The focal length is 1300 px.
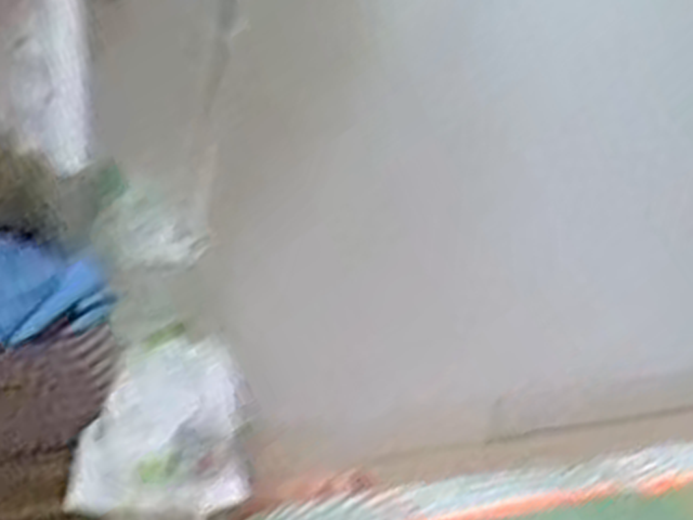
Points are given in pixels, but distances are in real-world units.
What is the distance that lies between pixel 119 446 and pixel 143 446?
0.029 m

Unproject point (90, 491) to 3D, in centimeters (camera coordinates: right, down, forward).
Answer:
(-30.9, 27.8, 156.1)

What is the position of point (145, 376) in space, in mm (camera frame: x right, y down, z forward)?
(-245, 142, 1589)

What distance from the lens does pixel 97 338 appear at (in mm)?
1531

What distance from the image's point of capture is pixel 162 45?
4.916ft

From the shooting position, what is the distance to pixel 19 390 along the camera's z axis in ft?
4.720

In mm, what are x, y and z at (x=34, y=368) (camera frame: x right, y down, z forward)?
(-349, 122, 1453)

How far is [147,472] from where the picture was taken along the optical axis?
158.2 cm

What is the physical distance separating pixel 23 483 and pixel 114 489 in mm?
118

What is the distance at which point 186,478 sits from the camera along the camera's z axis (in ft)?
5.306

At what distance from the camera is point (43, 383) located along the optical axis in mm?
1476

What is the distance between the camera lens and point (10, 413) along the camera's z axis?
1449 millimetres

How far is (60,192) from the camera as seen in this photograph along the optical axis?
5.319 ft

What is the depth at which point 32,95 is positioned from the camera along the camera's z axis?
1310 millimetres
